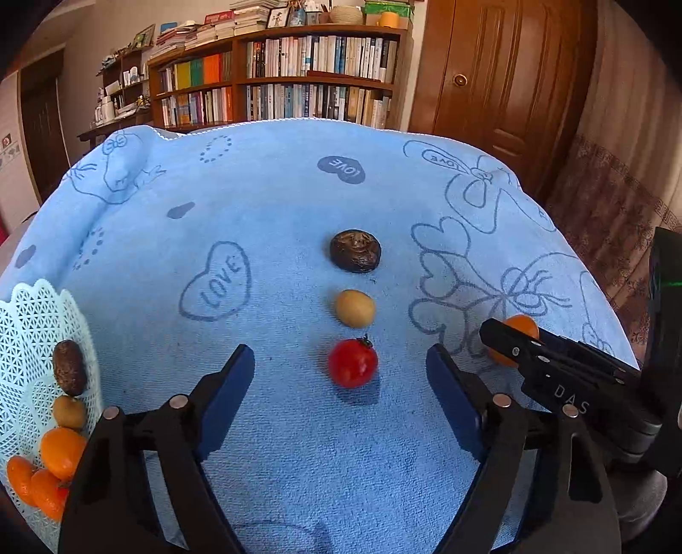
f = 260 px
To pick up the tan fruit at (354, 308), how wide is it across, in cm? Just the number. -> 2.8
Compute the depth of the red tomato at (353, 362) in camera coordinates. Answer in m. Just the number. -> 0.141
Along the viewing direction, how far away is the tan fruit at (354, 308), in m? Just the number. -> 0.169
